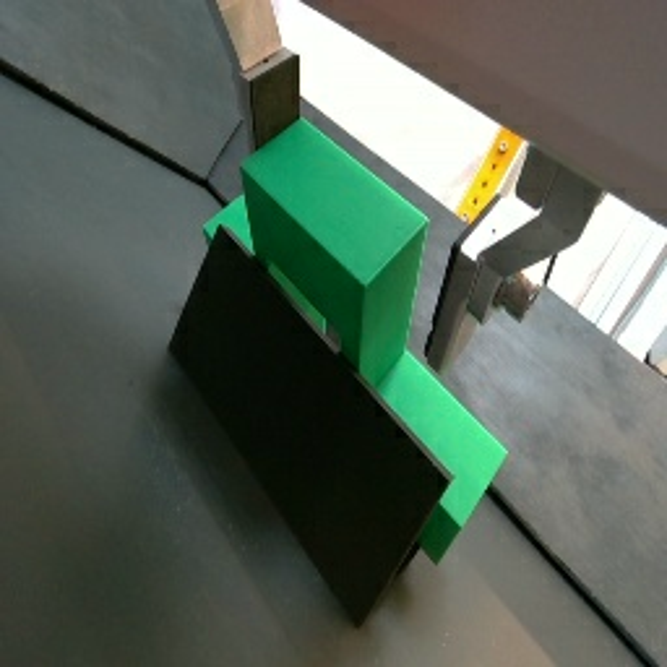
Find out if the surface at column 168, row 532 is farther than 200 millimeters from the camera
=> no
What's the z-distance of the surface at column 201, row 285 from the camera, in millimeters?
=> about 176 millimeters
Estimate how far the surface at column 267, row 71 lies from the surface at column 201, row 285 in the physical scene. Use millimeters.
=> about 72 millimeters
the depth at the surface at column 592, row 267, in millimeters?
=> about 485 millimeters
